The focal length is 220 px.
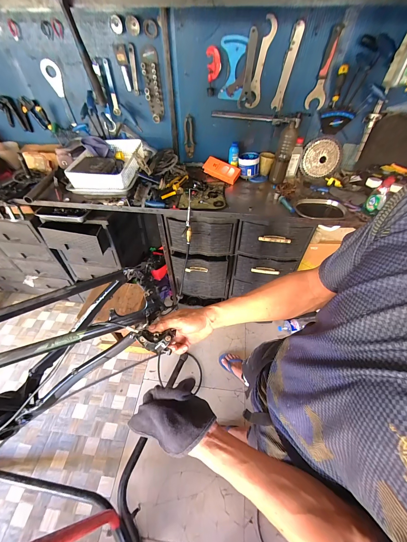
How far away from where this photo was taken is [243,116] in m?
0.99

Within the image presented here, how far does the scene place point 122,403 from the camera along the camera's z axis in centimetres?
122.1

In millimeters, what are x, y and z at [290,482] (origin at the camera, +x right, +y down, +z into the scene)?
(130, 315, 333)

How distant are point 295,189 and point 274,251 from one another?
1.006 ft

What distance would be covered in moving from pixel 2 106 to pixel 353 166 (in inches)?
66.00

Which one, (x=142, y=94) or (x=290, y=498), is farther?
(x=142, y=94)

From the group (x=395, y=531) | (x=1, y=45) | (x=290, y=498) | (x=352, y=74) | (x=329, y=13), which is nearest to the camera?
(x=395, y=531)

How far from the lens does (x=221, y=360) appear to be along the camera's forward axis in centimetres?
133.1

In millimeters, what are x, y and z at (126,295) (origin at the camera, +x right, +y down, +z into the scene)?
(-407, 127, 1187)

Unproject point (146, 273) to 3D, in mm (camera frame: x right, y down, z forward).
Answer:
(-156, 8, 612)

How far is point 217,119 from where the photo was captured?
1006mm

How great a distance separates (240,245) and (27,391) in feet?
2.99

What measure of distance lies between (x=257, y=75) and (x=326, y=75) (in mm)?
259

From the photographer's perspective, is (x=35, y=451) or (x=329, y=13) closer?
(x=329, y=13)

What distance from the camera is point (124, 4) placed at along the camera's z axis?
68.8 centimetres

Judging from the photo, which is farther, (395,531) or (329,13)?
(329,13)

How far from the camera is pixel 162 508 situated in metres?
0.94

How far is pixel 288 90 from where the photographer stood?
912 mm

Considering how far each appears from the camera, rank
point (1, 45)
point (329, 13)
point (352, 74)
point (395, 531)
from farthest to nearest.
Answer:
1. point (1, 45)
2. point (352, 74)
3. point (329, 13)
4. point (395, 531)

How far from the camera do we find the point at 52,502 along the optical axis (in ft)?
3.20

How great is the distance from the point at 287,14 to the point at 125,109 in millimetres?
704

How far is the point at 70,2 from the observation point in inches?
26.24

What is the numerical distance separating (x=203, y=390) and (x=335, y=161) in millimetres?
1354
